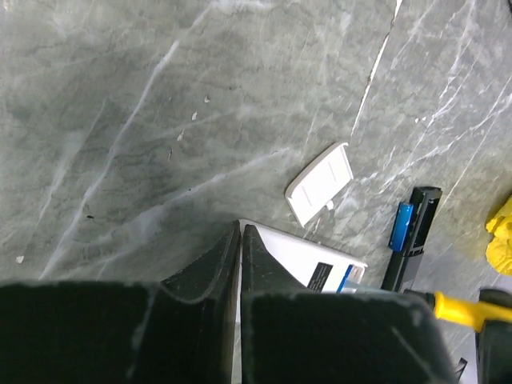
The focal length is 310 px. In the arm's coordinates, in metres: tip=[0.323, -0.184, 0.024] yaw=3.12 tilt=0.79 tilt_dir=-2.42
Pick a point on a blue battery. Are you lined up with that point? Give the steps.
Blue battery: pixel (346, 278)
Where the gripper would land, going straight down: (225, 219)
Error right in the image ≈ 0.080 m
Error up in the image ≈ -0.060 m
Image right, in the arm's axes = (cos(yaw), sin(yaw)) = (cos(3.12), sin(3.12)) = (-1.000, 0.022)
Image up, in the arm's axes = (-sin(yaw), cos(yaw)) = (-0.022, -1.000)
Move = error right × image right + error up × image up = 0.080 × (-1.000, 0.022) + (-0.060) × (-0.022, -1.000) = (-0.079, 0.062) m
Goal = tip + move = (0.323, -0.184) + (-0.079, 0.062) = (0.244, -0.122) m
Distance to move = √((-0.079)² + 0.062²) = 0.100 m
Lined up (within 0.02 m)? 0.100 ≥ 0.02, so no
